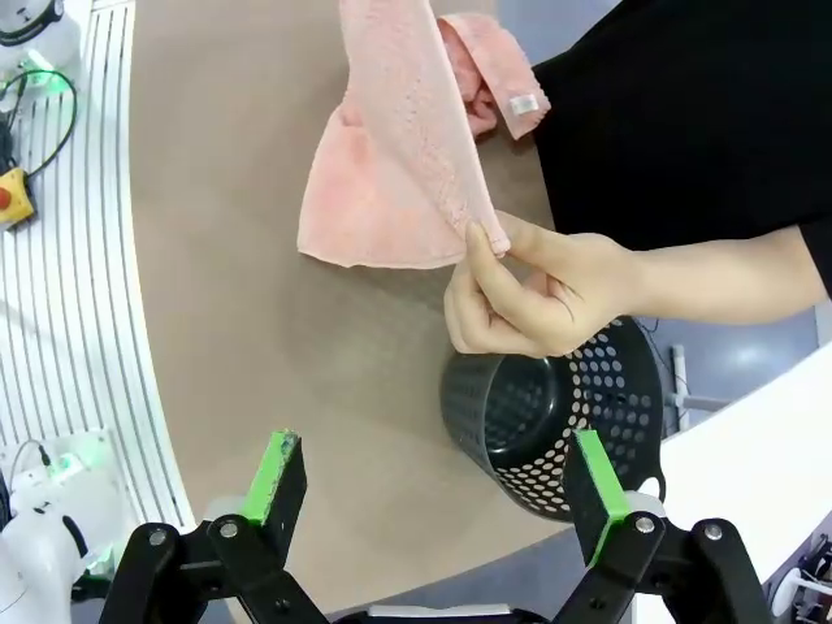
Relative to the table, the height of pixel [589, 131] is 12.3 cm.
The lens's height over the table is 60.0 cm.
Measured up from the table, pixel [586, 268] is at 37.5 cm.
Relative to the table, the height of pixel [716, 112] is 32.4 cm.
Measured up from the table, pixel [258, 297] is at 0.0 cm.
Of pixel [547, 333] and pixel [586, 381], pixel [586, 381] is lower.
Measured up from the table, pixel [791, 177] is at 38.3 cm.
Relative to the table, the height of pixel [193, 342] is 0.0 cm.
